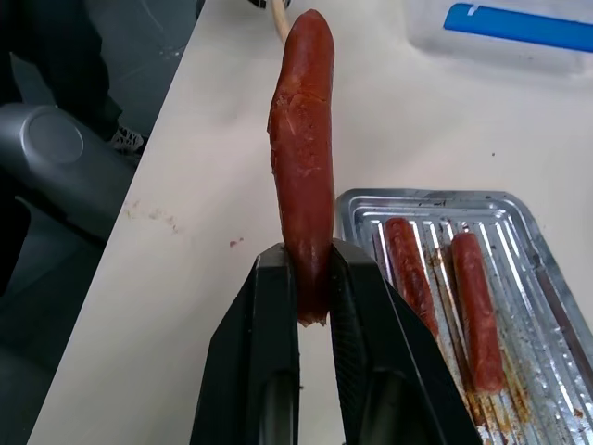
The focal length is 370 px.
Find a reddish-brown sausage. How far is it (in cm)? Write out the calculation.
Location: (304, 158)
Edge pixels: (271, 163), (332, 162)
Size in the image = sqrt((332 - 271)**2 + (163 - 162)**2) = 61 px
Real size ~ 1.6 cm
Depth = focal length * real size / size in the image = 370 * 1.6 / 61 = 9.7 cm
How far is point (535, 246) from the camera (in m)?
0.237
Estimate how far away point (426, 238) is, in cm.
23.9
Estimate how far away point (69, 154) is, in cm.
37.2
